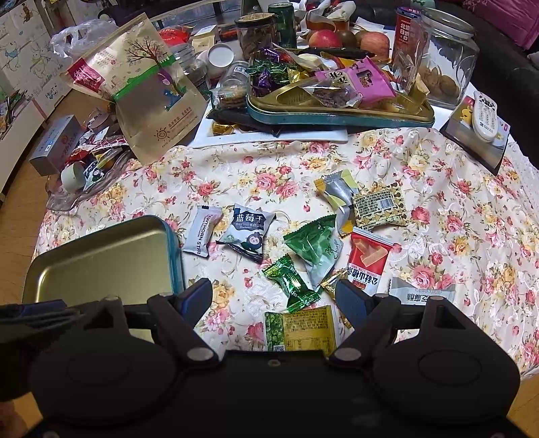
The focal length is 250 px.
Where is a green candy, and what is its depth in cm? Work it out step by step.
Location: (291, 282)
Edge pixels: (276, 261), (306, 306)
Apparent span = √((306 − 276)² + (306 − 261)²) = 54 px
Actual span ≈ 5.5 cm
Distance = focal length × actual span ÷ apparent span = 250 × 5.5 ÷ 54 = 25.5 cm
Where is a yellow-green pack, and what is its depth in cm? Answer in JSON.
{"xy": [303, 331], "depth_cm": 21.7}
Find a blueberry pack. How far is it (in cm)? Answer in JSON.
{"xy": [245, 233], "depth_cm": 26.2}
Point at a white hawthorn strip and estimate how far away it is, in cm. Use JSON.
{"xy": [201, 236], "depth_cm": 27.4}
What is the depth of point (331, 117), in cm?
30.7
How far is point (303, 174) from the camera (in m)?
0.32
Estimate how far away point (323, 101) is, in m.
0.30
